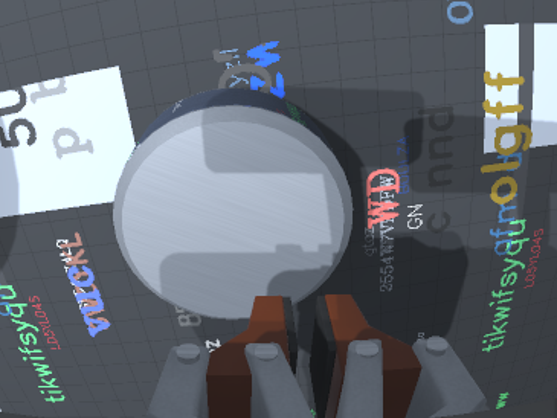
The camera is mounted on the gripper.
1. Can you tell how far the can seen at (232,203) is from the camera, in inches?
Approx. 6.4 inches.
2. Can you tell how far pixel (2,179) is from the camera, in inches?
Approx. 7.4 inches.
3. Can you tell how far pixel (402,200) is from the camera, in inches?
Approx. 8.2 inches.
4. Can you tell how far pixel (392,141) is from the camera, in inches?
Approx. 7.7 inches.
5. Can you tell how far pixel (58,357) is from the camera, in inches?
Approx. 9.2 inches.
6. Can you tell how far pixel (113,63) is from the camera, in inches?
Approx. 6.8 inches.
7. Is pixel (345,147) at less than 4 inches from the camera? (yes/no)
No.
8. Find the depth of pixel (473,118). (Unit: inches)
Approx. 7.6 inches.
